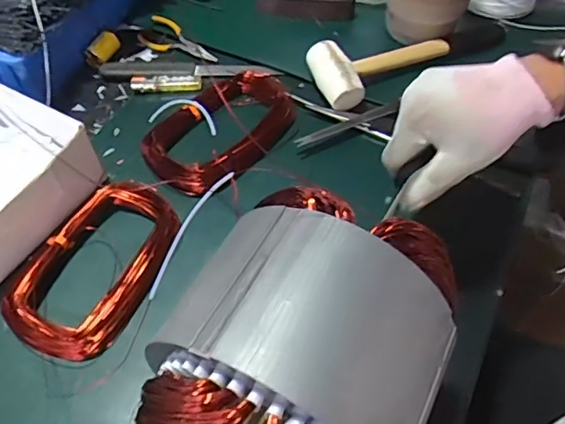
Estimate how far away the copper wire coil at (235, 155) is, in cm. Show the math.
Edges: (157, 178), (283, 87)
Real size ≈ 17.5 cm
Size in the image = √((283 - 157)² + (178 - 87)²) = 155 px
Focal length ≈ 540 px
Distance = focal length · real size / size in the image = 540 · 17.5 / 155 = 61.0 cm
